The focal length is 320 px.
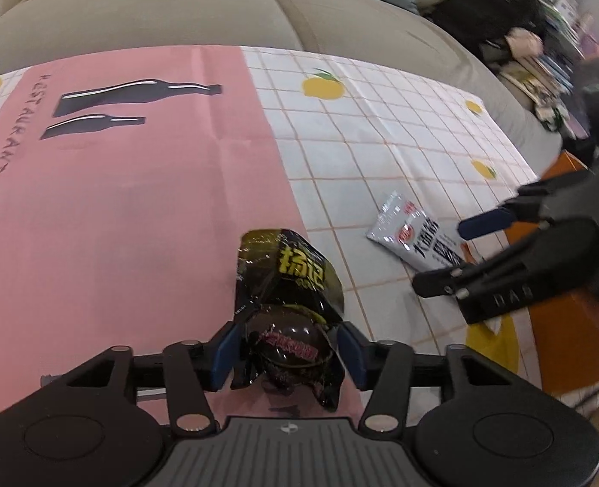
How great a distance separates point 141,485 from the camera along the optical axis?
38 mm

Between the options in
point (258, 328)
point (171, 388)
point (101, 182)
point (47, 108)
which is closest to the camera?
point (171, 388)

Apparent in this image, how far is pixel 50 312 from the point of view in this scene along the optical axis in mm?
142

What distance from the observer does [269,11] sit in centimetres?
48.8

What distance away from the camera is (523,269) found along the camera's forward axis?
0.429ft

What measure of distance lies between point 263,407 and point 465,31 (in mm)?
1144

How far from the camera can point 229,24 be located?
1.326 feet

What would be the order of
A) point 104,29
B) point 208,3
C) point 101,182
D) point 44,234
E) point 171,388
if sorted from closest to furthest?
1. point 171,388
2. point 44,234
3. point 101,182
4. point 104,29
5. point 208,3

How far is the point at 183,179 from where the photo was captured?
219 millimetres

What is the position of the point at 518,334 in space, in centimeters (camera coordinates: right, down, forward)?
(20.1, 8.1, 23.4)

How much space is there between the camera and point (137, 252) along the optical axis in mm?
180

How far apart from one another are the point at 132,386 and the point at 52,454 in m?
0.037

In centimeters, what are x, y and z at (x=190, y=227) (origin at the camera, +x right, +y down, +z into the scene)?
(-7.0, -1.1, 20.0)

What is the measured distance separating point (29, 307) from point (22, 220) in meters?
0.069

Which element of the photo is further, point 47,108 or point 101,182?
point 47,108

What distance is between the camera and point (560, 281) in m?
0.112

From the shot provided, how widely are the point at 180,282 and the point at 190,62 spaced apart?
0.271 meters

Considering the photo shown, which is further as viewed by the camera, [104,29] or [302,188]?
[104,29]

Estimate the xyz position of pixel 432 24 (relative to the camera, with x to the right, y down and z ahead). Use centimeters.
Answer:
(43.5, -70.8, 79.1)

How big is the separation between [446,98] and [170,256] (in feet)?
1.632

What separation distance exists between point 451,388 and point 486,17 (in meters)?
1.157

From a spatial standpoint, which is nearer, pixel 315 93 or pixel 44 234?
pixel 44 234

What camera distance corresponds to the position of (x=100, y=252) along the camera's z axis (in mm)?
172
